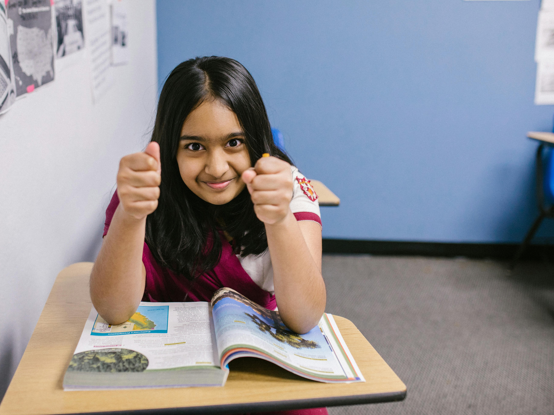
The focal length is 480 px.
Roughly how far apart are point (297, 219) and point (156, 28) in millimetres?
2092

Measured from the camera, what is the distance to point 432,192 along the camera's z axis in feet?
9.33

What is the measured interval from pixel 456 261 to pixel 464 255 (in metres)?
0.10

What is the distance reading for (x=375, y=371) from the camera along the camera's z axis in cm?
71

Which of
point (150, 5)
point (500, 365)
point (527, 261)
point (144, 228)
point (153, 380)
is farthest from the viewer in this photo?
point (527, 261)

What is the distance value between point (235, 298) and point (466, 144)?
2.30 meters

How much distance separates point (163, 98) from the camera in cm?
93

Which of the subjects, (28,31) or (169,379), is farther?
(28,31)

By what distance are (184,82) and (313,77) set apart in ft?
6.20

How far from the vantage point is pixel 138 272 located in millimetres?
788

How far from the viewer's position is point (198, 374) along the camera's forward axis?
2.12ft

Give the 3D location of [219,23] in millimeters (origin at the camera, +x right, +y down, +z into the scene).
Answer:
(-319, -1015, 2606)

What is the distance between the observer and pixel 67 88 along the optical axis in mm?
1283

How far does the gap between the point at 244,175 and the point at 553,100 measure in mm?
2579

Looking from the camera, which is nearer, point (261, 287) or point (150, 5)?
point (261, 287)

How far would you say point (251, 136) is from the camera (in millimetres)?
904

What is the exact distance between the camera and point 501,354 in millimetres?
2007

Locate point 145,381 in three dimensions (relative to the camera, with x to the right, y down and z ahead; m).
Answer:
(-0.17, 0.23, 0.62)

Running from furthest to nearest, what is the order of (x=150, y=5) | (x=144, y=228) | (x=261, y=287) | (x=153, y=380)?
1. (x=150, y=5)
2. (x=261, y=287)
3. (x=144, y=228)
4. (x=153, y=380)

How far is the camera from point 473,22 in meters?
2.59

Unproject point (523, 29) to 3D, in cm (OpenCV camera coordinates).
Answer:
(130, -95, 260)

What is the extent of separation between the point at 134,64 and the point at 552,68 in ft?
7.18
